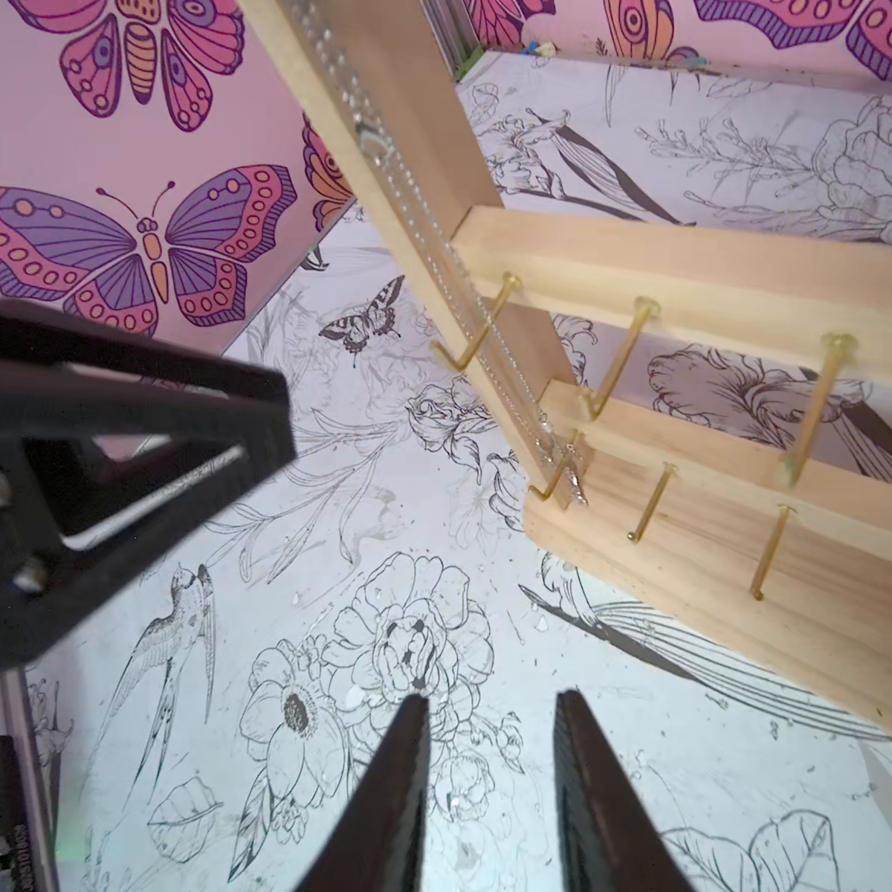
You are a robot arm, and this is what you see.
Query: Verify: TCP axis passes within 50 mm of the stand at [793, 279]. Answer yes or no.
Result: no
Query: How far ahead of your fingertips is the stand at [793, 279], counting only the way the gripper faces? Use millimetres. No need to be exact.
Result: 40 mm
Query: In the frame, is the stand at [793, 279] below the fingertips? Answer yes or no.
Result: no
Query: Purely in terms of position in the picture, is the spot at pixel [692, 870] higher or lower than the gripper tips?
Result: lower
